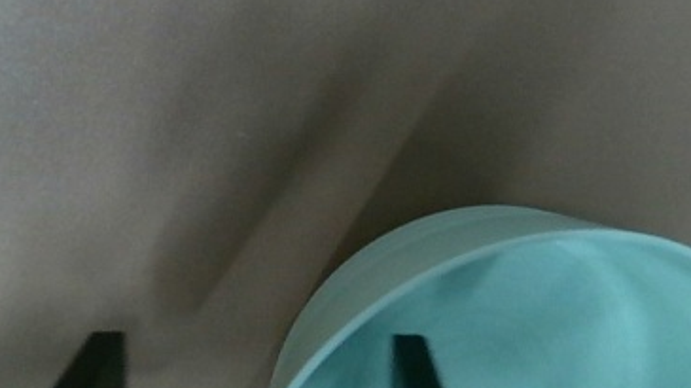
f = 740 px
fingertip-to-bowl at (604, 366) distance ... 88 millimeters
